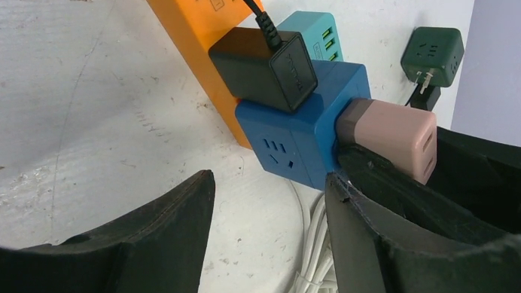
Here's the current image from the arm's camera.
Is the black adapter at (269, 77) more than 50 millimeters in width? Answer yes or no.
no
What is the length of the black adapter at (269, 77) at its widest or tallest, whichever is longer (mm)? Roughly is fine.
53 millimeters
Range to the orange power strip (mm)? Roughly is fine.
164 millimeters
